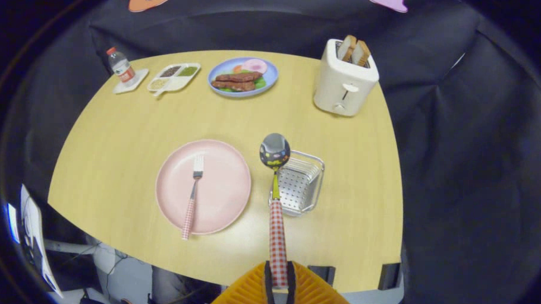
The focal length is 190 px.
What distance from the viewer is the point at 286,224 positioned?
32.9cm

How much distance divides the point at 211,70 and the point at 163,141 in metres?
0.27

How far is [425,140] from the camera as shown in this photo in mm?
673

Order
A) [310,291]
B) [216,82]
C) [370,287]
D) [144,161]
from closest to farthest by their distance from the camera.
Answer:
[310,291], [370,287], [144,161], [216,82]

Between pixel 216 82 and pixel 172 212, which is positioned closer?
pixel 172 212

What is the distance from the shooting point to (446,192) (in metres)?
0.53

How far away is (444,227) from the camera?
20.00 inches

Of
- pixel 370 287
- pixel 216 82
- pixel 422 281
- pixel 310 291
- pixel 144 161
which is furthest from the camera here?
pixel 422 281

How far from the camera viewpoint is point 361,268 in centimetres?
27.4

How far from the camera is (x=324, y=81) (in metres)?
0.38

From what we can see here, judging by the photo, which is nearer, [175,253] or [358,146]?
[175,253]

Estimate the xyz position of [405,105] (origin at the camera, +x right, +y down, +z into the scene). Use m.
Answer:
(0.664, -0.304, 0.765)

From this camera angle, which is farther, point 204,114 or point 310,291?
point 204,114

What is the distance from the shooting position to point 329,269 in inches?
10.39

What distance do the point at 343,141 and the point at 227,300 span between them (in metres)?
0.42

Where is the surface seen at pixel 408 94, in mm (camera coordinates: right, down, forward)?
(651, -357, 713)

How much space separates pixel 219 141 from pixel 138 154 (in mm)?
229

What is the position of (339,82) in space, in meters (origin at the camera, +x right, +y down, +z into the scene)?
(0.137, -0.172, 0.356)

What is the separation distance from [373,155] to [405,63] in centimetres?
57.6

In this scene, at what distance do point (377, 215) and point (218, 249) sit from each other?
0.33 metres

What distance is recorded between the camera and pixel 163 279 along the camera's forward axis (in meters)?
0.40

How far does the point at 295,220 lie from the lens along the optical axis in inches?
13.08

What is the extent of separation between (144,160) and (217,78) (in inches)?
11.88
